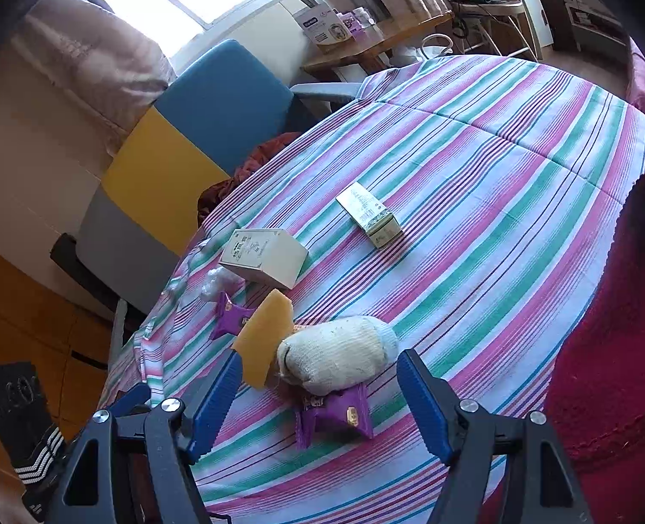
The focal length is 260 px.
When you look at this photo, can you tell me which of the two, pixel column 271, row 434 or pixel column 198, row 439, is positioned farther away from the camera that took it? pixel column 271, row 434
what is distance of pixel column 378, row 294 to the camera
In millimeters, please. Digits only. 225
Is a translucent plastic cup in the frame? No.
Where in the image do you see a striped cloth, and how far from the camera (in millimeters)? column 473, row 195, 216 millimetres
